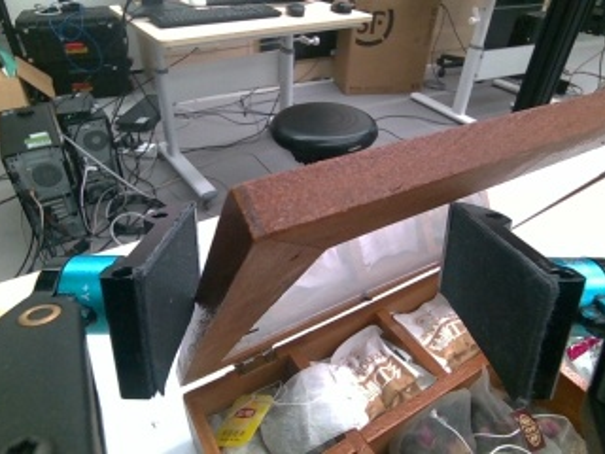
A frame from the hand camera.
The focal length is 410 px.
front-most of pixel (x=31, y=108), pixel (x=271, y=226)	pixel (x=271, y=226)
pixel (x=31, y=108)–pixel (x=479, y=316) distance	1.736 m
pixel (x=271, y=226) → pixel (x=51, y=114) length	1.638 m
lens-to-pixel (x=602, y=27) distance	1.710 m
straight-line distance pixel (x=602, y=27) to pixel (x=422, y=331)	2.050 m
